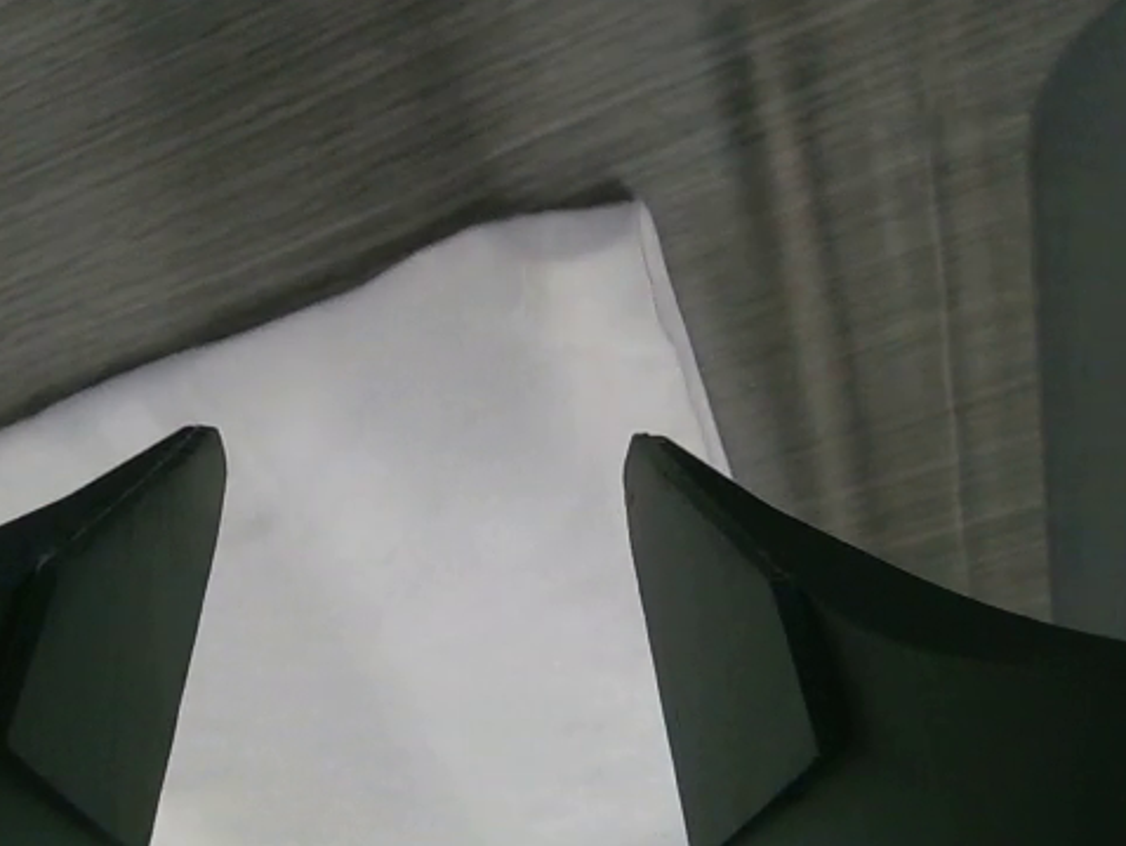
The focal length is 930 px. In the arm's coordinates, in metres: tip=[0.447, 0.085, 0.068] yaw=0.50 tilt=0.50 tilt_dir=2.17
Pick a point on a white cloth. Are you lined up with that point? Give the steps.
White cloth: at (422, 717)
Where the gripper would land: (434, 338)
Gap right in the image: about -0.003 m
Gap up in the image: about -0.108 m
Image right, in the arm's axes = (cos(yaw), sin(yaw)) = (cos(0.50), sin(0.50)) = (0.878, 0.479)
Image up, in the arm's axes = (-sin(yaw), cos(yaw)) = (-0.479, 0.878)
Move = gap right * image right + gap up * image up = -0.003 * (0.878, 0.479) + (-0.108) * (-0.479, 0.878) = (0.049, -0.096) m
Target = tip + move = (0.447, 0.085) + (0.049, -0.096) = (0.496, -0.011) m
Length of the move = sqrt(0.049^2 + (-0.096)^2) = 0.108 m
Lined up (within 0.02 m)? 0.108 >= 0.02, so no
